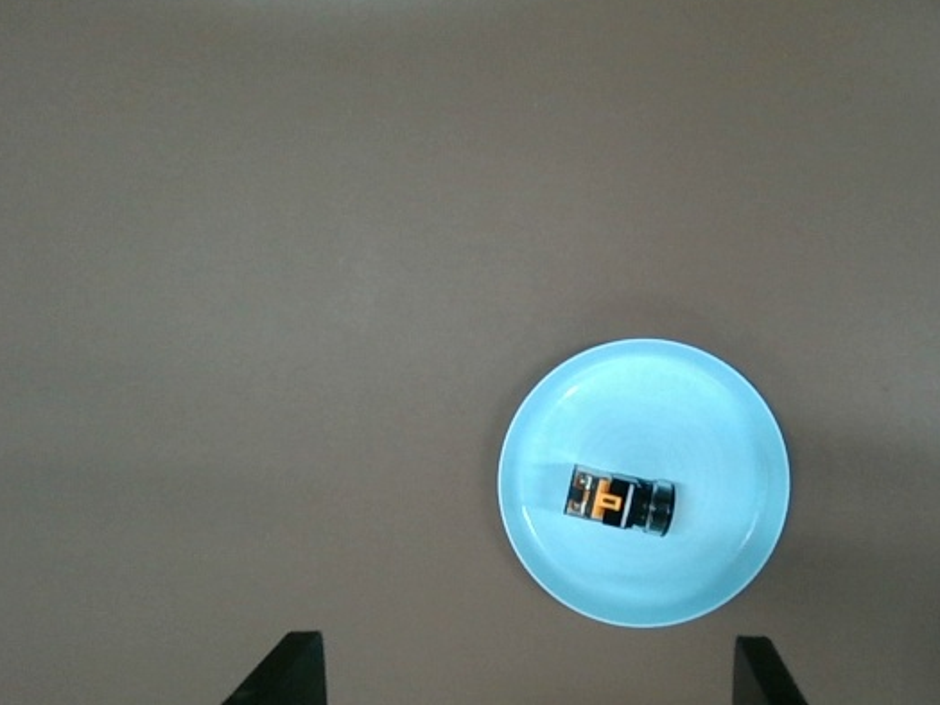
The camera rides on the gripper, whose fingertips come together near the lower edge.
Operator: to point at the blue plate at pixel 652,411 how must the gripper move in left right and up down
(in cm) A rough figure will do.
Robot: Slide 6 centimetres right and 4 centimetres up.
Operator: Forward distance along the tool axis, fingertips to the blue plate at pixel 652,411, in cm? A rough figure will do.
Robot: About 30 centimetres.
